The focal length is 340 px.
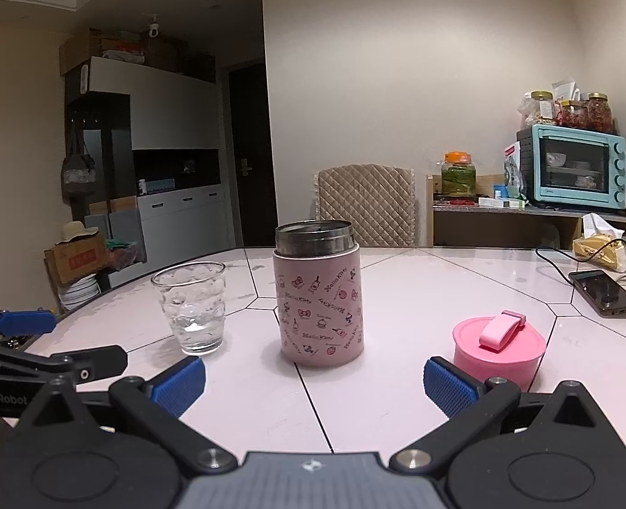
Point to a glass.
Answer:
[191, 310]

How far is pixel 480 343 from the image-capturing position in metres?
0.262

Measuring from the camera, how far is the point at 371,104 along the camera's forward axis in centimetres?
142.9

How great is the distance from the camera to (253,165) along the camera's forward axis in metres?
3.320

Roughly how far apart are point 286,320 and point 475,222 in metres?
1.291

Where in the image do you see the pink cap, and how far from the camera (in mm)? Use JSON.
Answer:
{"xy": [497, 353], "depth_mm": 246}

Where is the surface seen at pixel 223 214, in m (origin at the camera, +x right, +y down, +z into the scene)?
(-0.893, -0.408, 3.288)

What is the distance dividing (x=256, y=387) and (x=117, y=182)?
2624mm

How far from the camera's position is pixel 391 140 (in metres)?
1.445

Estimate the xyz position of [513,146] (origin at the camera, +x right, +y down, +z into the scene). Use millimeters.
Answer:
(786, -440, 1122)

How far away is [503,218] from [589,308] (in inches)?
42.44

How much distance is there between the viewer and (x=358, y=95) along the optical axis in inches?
56.55

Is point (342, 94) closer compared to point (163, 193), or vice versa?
point (342, 94)

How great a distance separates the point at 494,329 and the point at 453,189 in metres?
1.136

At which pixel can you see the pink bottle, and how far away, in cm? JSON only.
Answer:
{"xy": [319, 305], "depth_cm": 30.1}

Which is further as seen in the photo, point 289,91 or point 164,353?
point 289,91

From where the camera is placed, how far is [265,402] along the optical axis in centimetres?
26.6

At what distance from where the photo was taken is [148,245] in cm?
234.8

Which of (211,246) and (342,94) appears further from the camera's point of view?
(211,246)

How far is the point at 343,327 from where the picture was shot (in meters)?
0.312
